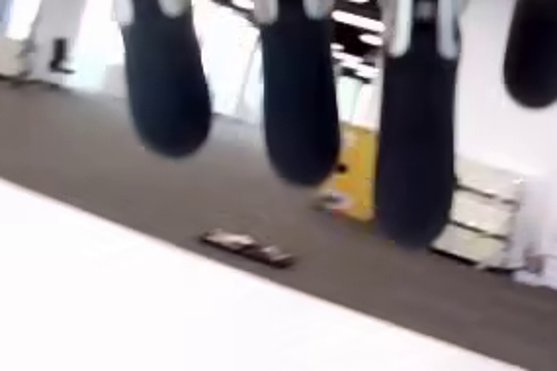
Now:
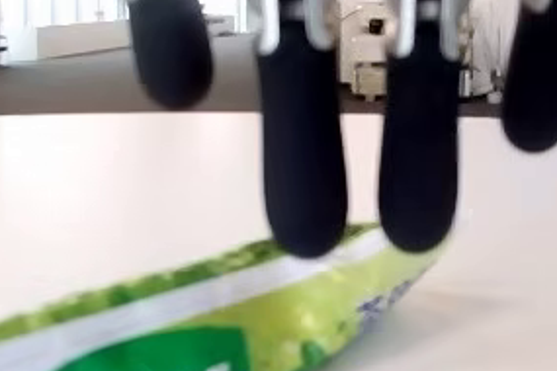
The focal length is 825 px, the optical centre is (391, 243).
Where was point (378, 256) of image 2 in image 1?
out of view
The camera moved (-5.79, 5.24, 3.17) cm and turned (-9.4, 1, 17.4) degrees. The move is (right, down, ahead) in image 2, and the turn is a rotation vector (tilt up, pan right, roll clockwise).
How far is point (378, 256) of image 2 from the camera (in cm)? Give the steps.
Same point in image 1: out of view, so can't triangulate
Depth ≈ 18.2 cm
